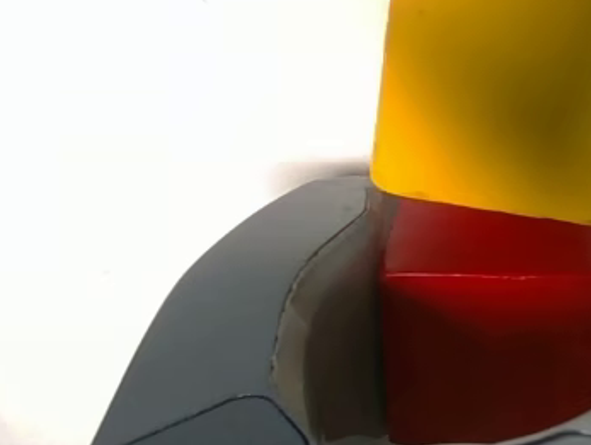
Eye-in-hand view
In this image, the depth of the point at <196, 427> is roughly 7 cm.
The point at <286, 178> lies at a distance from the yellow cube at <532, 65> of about 7 cm.
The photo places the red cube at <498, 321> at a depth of 10 cm.
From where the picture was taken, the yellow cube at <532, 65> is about 9 cm away.
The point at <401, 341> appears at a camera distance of 11 cm.
